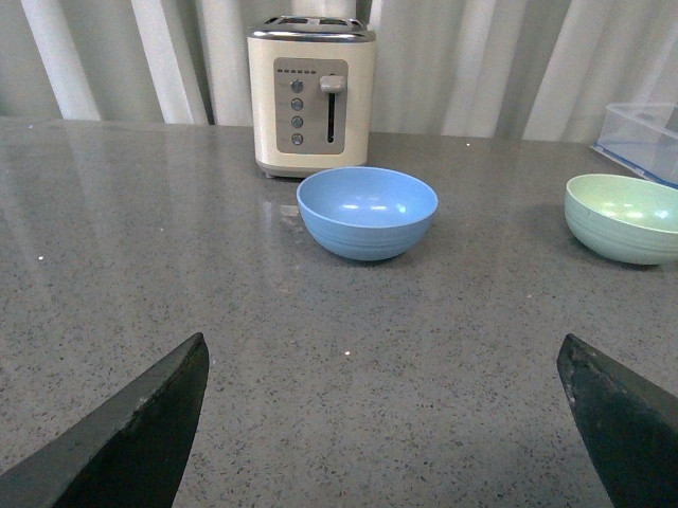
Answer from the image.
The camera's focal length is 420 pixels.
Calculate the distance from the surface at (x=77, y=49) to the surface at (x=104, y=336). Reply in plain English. Between the surface at (x=77, y=49) and the surface at (x=104, y=336), the distance is 65.5 centimeters.
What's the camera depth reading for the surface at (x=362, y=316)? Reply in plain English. Judging by eye, the surface at (x=362, y=316) is 34.0 centimeters from the camera.
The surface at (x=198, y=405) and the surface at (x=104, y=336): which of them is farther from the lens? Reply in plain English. Out of the surface at (x=198, y=405) and the surface at (x=104, y=336), the one further from the camera is the surface at (x=104, y=336).
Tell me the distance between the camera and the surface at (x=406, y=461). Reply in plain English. The picture puts the surface at (x=406, y=461) at a depth of 23.6 centimeters.
